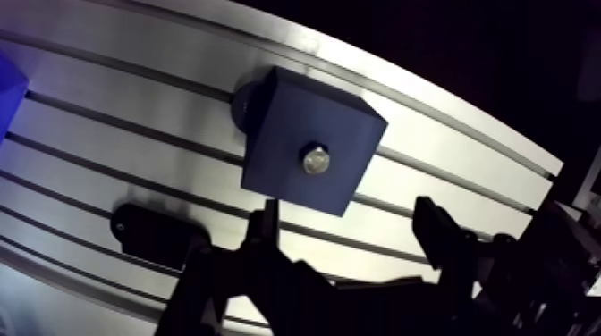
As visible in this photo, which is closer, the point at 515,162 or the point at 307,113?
the point at 307,113

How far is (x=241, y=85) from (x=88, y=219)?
0.211m

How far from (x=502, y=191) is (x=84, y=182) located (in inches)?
17.06

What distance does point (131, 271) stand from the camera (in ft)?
1.117

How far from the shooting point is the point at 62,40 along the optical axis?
0.759ft

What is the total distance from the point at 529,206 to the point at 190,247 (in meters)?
0.385

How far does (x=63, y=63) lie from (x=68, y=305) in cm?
29.7

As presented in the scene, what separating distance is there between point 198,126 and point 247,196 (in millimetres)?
77

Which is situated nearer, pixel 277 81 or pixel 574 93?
pixel 277 81

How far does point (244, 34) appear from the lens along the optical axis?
252 millimetres

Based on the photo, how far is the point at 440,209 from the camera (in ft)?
0.496

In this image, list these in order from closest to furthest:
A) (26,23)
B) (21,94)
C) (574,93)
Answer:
1. (26,23)
2. (21,94)
3. (574,93)

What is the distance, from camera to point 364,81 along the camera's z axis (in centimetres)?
27.3

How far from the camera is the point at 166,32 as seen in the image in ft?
0.788

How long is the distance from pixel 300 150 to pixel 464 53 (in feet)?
3.713

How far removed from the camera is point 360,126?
209mm

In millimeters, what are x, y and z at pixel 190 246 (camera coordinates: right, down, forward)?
(-92, 71, 313)

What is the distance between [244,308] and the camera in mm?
372

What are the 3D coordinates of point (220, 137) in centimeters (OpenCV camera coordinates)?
(-5.6, -2.9, 28.1)

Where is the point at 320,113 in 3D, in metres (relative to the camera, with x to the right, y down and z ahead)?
(0.020, -0.035, 0.205)

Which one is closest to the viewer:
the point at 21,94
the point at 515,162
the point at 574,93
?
the point at 21,94

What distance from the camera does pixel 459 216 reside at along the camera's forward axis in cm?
33.4

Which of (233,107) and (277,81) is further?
(233,107)
